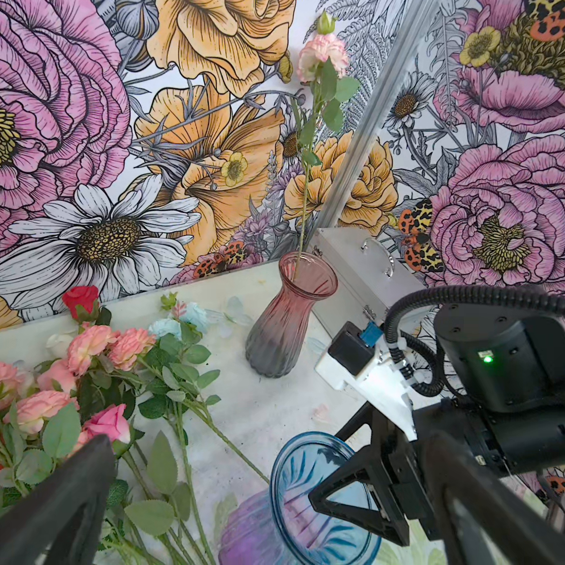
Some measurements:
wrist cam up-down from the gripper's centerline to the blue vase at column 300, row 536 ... down by 231 mm
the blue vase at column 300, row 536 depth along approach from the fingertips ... 89 mm
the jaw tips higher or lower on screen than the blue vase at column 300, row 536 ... higher
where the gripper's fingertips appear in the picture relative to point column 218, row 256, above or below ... below
